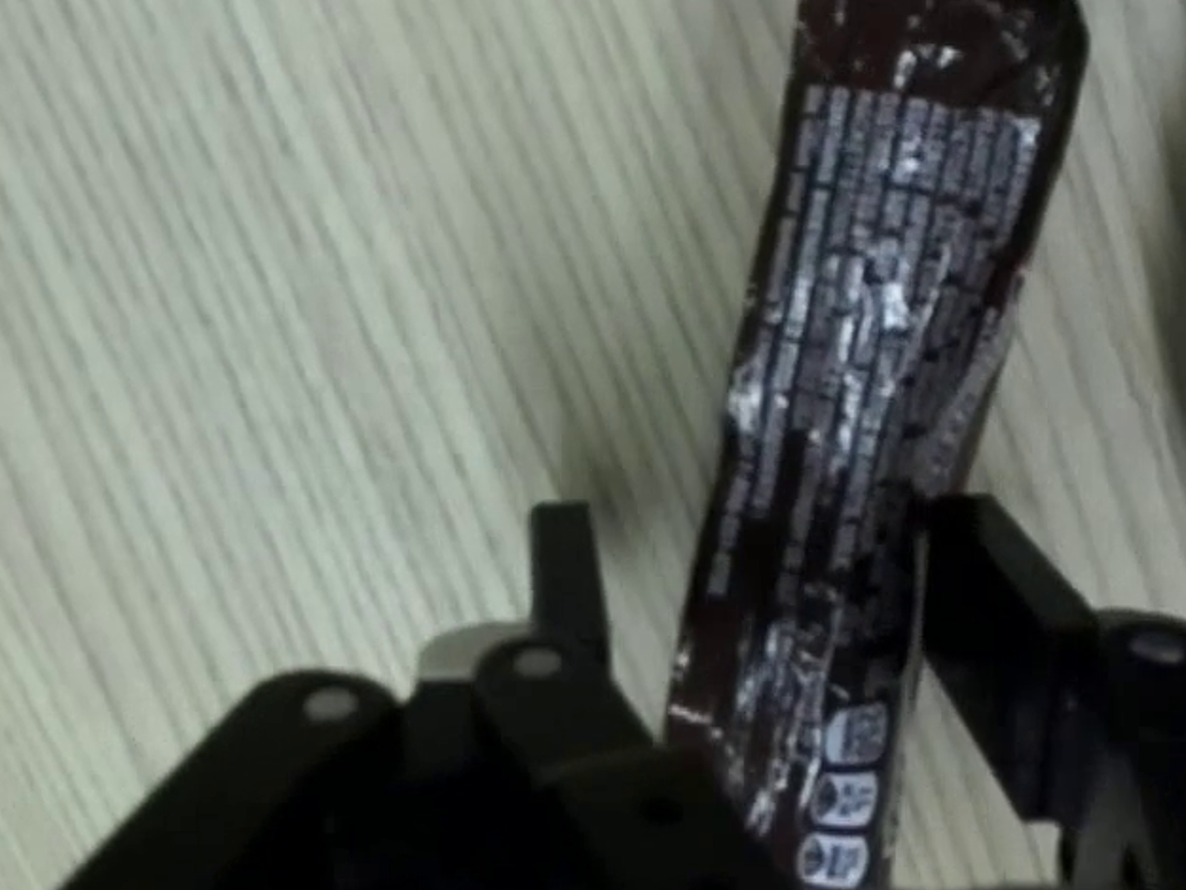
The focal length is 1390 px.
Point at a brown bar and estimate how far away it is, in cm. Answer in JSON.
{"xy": [877, 285], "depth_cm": 15.7}
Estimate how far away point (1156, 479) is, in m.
0.18
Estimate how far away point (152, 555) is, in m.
0.20
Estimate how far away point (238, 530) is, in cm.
19.5
